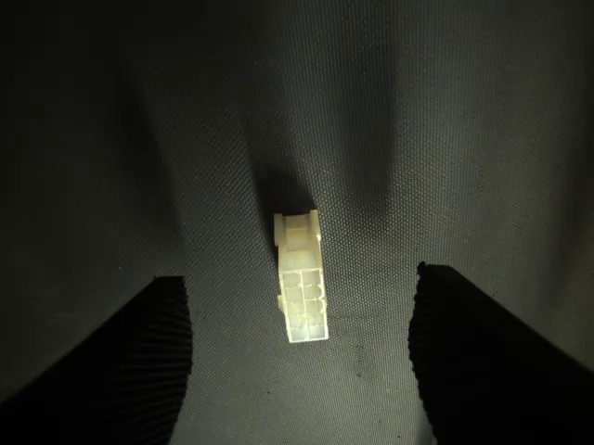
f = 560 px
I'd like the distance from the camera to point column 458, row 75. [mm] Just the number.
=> 142
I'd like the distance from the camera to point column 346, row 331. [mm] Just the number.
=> 185
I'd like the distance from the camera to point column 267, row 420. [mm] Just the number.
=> 205
